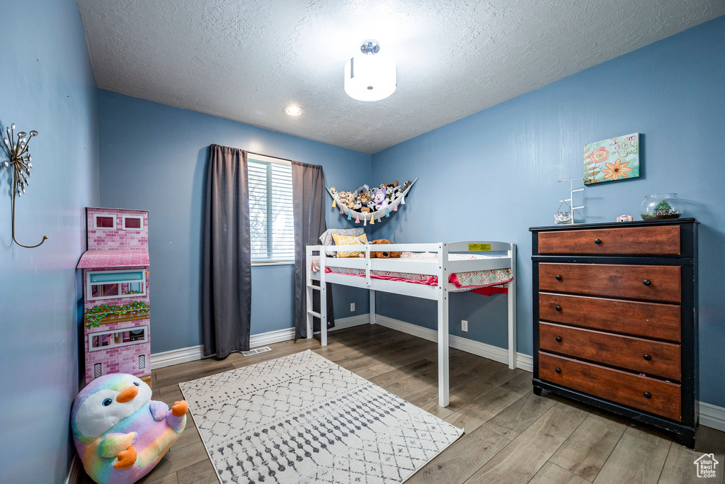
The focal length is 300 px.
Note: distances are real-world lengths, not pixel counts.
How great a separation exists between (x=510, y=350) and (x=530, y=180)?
4.81 ft

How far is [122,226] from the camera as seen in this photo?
2070 millimetres

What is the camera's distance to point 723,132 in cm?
175

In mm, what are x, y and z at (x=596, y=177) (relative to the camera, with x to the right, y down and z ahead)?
(1683, -463, 2184)

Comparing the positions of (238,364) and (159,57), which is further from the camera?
(238,364)

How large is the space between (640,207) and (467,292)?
151cm

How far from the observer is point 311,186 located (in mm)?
3656

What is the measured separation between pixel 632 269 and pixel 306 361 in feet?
8.21

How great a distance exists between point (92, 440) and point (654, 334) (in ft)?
9.25

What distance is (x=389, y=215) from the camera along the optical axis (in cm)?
402

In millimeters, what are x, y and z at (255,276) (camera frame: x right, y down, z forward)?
(-1142, 364, 3254)

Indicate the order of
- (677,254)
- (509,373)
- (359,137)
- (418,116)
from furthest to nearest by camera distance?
(359,137), (418,116), (509,373), (677,254)

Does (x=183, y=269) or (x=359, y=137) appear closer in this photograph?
(x=183, y=269)

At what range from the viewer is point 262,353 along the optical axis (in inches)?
118

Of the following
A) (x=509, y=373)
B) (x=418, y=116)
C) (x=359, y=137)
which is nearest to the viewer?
(x=509, y=373)

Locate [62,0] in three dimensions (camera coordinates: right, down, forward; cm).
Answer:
(-132, -106, 133)

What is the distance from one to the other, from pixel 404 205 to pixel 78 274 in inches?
120

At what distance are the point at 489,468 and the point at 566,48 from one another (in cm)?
254

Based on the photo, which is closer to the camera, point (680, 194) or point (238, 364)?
point (680, 194)

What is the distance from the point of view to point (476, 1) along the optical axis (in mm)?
1624

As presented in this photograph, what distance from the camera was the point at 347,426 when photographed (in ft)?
5.87

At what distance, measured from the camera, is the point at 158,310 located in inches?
106

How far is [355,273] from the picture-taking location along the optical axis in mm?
2967
